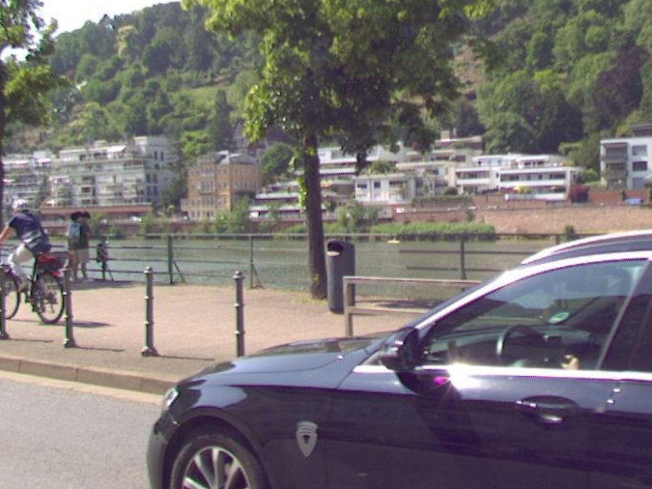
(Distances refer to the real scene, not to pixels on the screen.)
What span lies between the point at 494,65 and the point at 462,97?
95.1 inches

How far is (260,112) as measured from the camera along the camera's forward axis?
15.9 meters

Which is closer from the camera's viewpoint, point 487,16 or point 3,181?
point 487,16

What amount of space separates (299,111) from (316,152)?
3.80ft

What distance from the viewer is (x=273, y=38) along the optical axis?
13.7 m

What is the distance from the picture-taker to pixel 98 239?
2273 cm

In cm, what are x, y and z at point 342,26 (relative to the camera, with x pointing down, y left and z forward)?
(-293, -25, 1322)

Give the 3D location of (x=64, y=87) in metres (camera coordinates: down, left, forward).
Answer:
(-3.76, 6.37, 23.93)

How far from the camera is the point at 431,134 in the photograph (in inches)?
632

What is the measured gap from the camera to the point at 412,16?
14295mm

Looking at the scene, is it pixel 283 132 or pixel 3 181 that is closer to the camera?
pixel 283 132

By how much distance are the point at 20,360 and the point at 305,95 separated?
6547 millimetres

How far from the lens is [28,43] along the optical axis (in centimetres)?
2439

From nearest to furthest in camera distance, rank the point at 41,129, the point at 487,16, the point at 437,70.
the point at 487,16
the point at 437,70
the point at 41,129

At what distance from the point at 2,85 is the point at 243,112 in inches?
427

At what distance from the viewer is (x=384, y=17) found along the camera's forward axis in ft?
47.0

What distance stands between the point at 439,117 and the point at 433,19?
2.37 meters

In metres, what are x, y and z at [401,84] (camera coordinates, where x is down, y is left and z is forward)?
(-2.21, -1.09, 13.52)

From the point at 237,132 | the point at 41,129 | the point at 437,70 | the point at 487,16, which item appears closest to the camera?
the point at 487,16

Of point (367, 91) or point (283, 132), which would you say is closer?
point (367, 91)

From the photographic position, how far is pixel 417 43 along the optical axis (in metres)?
14.8

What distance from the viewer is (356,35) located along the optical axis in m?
13.4

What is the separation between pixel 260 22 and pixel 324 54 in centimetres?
189
